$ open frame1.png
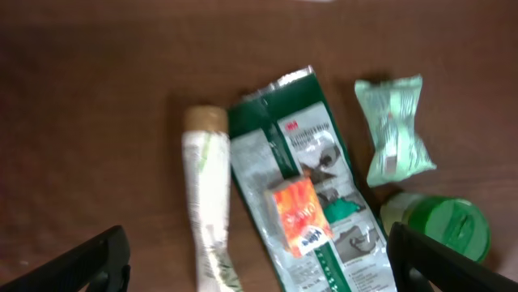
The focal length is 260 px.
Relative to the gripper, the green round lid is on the right.
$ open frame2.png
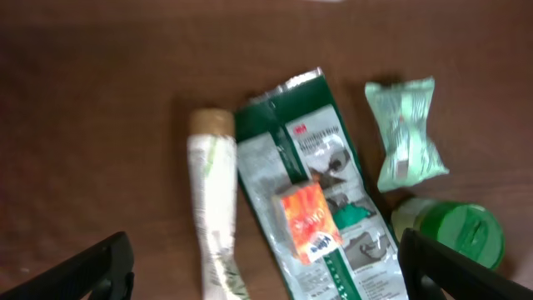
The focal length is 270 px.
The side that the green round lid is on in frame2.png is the right.
